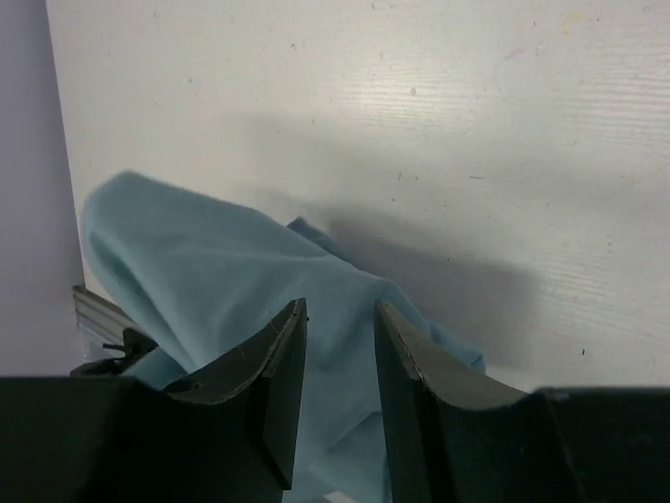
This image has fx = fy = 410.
teal shirt pixel:
(209, 272)
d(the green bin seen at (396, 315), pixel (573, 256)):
No green bin visible
